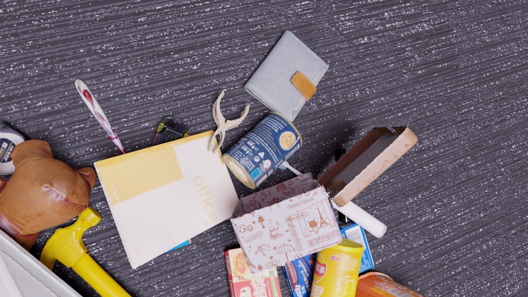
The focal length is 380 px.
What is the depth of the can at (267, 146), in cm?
60.9
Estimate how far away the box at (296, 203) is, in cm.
54.4
